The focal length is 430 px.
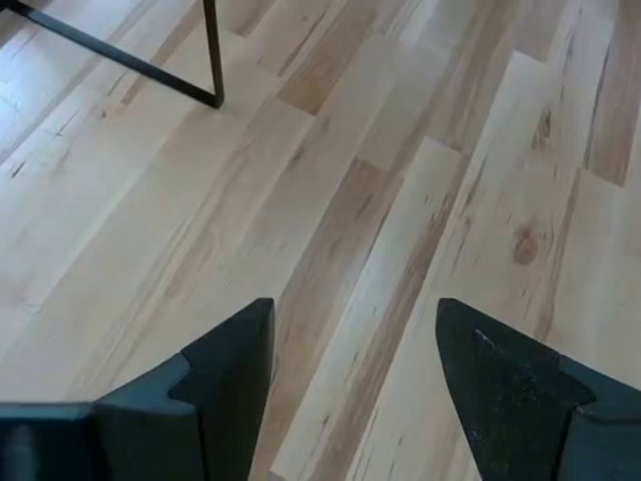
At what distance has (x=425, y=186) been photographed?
0.349 m

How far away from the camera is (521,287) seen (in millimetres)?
326

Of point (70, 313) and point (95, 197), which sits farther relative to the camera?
point (95, 197)

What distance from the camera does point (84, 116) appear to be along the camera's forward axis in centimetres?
33.4

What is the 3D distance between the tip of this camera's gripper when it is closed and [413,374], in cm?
20.2

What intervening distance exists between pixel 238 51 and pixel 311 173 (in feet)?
0.440

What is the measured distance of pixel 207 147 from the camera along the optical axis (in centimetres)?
33.7

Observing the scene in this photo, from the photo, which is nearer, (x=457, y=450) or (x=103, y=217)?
(x=457, y=450)

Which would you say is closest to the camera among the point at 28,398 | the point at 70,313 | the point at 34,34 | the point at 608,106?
the point at 28,398

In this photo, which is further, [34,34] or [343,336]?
[34,34]

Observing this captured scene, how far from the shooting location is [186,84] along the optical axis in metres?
0.356

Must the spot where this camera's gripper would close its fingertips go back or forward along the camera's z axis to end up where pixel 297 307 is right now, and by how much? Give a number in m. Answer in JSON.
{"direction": "forward", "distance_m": 0.190}

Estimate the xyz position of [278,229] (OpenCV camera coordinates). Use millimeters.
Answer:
(-31, -8, 319)

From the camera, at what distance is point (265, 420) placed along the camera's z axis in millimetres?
269

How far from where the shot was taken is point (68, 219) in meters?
0.302

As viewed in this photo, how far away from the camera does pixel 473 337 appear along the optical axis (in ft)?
0.276

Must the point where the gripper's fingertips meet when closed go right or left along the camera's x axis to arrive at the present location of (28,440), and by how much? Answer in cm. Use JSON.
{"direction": "left", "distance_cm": 3.5}

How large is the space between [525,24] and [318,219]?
12.34 inches

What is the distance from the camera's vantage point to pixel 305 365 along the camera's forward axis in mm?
285

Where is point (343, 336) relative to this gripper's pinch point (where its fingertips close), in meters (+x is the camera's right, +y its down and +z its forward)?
(0.005, 0.045, 0.186)

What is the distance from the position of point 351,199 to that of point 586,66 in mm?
294

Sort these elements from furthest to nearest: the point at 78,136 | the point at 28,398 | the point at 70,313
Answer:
1. the point at 78,136
2. the point at 70,313
3. the point at 28,398

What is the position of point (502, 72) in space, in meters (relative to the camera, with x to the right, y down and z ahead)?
(0.173, -0.159, 0.408)

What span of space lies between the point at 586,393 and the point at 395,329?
0.245m

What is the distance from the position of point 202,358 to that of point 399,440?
9.47 inches

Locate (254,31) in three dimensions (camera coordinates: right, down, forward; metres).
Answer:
(-0.059, -0.187, 0.388)
